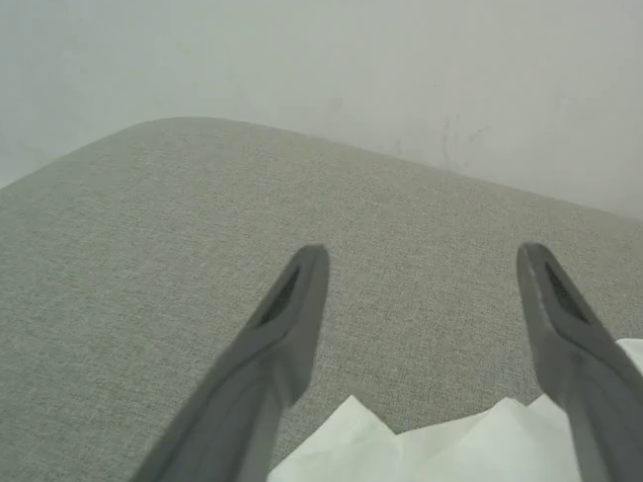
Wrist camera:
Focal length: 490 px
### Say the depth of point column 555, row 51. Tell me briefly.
About 0.460 m from the camera.

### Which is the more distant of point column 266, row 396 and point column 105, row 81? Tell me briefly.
Point column 105, row 81, by depth.

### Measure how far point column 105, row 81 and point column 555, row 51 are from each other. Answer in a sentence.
The distance is about 0.584 m.

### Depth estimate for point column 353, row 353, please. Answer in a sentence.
The depth is 0.245 m.

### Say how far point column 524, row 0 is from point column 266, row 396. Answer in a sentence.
My estimate is 0.501 m.

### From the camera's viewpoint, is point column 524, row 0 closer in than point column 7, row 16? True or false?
True.

